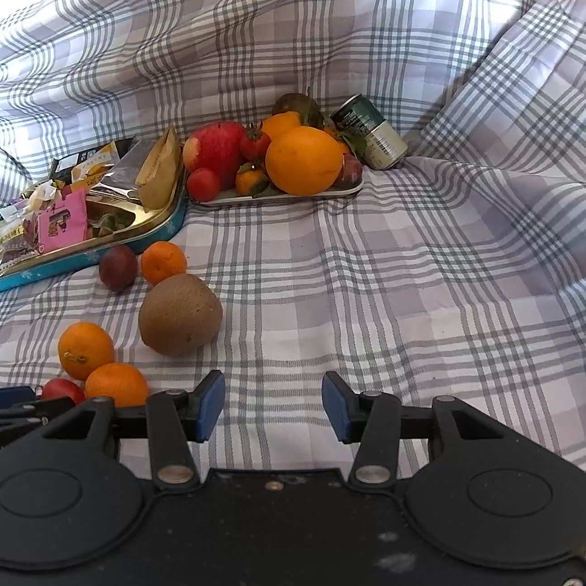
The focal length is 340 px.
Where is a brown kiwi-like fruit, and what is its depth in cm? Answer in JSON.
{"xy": [181, 314], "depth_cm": 21.3}
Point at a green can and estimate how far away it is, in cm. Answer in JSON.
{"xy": [356, 116], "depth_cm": 36.1}
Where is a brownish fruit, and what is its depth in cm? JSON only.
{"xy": [118, 263], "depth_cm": 28.0}
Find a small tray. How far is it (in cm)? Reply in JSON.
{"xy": [271, 196], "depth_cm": 32.9}
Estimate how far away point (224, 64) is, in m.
0.36
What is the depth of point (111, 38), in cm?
30.0
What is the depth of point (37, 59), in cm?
30.1
